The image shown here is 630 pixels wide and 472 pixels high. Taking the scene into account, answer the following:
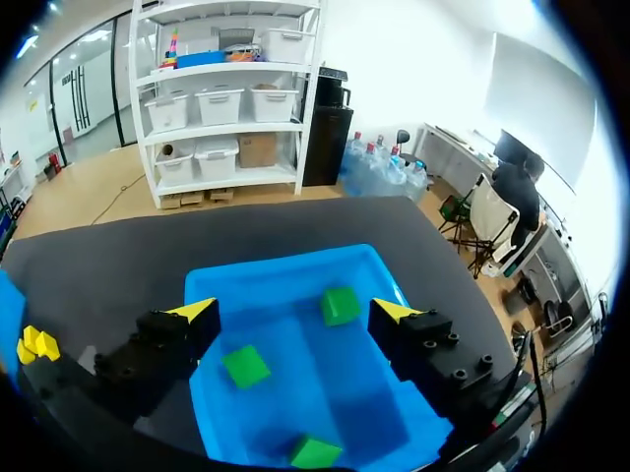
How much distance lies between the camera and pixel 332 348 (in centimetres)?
17.9

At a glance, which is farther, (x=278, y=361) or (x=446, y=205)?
(x=446, y=205)

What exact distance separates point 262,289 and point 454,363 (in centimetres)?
15.8

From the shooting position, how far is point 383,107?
63.38 inches

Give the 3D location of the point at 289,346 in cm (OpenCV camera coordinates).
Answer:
(-1.2, 11.2, 17.6)

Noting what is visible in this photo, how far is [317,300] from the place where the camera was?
212 mm

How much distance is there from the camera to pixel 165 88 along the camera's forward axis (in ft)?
3.562

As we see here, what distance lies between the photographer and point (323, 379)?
156 mm

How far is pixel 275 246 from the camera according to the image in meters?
0.275

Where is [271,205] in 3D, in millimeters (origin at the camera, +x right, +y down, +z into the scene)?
(-51, -40, 337)

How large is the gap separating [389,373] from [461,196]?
8.471 feet

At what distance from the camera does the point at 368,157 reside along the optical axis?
56.80 inches

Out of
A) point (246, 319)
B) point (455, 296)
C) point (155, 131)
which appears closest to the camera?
point (246, 319)

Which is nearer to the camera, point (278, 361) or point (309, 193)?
point (278, 361)

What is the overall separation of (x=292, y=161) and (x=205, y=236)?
1490mm

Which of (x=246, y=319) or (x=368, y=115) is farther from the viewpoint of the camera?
(x=368, y=115)

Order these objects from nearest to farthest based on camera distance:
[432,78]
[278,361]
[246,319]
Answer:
[278,361], [246,319], [432,78]

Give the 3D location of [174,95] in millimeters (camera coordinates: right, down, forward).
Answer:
(-853, -897, 982)

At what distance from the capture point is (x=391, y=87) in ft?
4.826

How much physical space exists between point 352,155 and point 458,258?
55.45 inches

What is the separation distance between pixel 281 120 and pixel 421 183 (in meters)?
1.073

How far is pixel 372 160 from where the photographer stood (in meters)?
1.428

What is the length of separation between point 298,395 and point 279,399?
1.8cm
